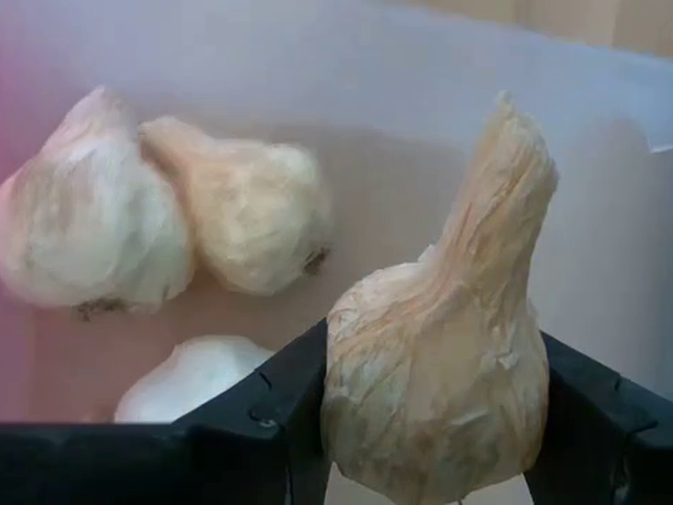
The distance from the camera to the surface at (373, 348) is 2.8 inches.
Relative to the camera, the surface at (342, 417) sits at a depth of 2.9 inches.
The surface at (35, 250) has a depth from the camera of 4.0 inches.
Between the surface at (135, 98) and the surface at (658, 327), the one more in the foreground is the surface at (135, 98).
